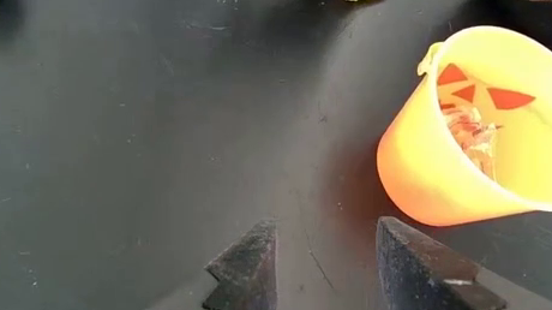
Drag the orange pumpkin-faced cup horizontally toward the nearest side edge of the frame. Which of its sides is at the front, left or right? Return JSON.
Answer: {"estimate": "right"}
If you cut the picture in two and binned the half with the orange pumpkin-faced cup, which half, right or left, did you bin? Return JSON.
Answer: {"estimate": "right"}
